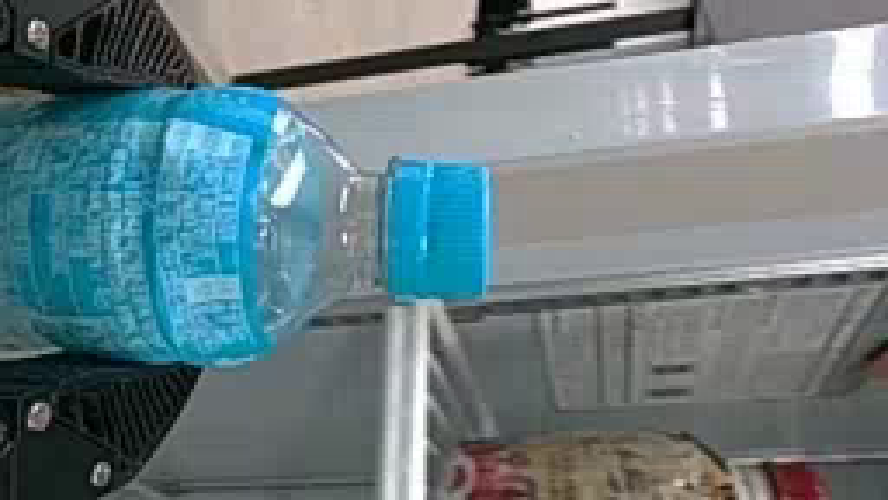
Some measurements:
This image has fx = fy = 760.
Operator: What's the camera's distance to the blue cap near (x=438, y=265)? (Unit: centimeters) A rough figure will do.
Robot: About 16cm.
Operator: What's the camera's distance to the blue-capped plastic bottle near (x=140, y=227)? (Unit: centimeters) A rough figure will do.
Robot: About 14cm.
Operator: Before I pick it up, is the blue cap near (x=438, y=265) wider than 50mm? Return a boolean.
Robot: false
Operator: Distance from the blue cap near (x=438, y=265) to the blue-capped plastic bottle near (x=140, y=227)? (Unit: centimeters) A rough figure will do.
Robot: That's roughly 6cm.
